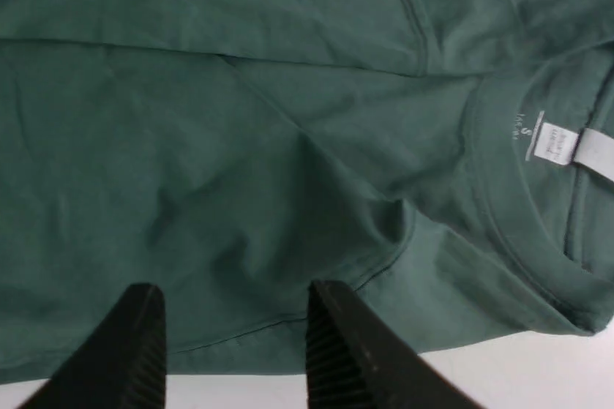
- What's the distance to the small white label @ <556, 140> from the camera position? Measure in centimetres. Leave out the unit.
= 37.0
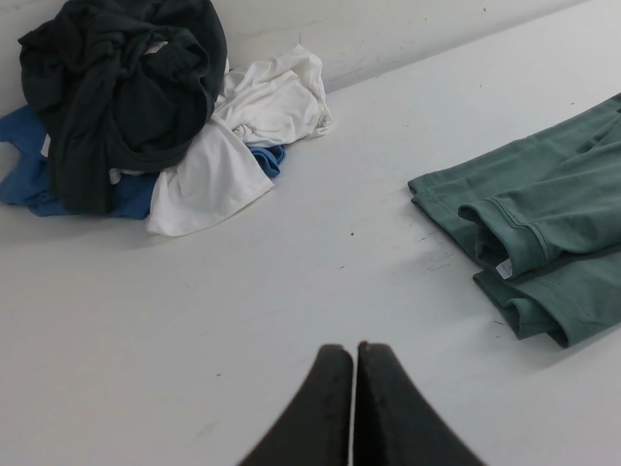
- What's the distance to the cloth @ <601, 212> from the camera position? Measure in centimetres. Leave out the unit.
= 45.3
